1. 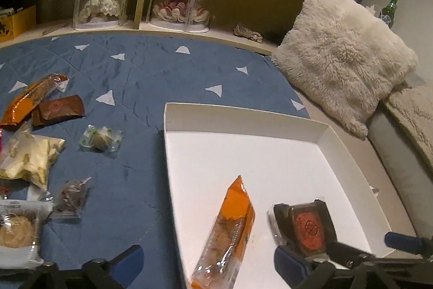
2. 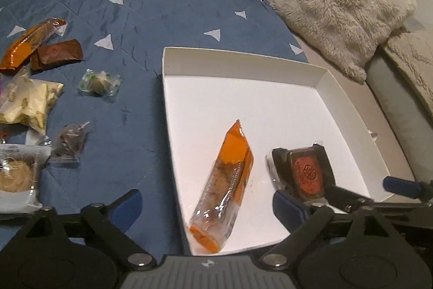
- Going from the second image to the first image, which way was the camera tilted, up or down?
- Up.
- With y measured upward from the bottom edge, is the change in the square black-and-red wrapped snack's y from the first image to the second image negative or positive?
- Positive.
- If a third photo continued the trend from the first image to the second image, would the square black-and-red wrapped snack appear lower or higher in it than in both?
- Higher.
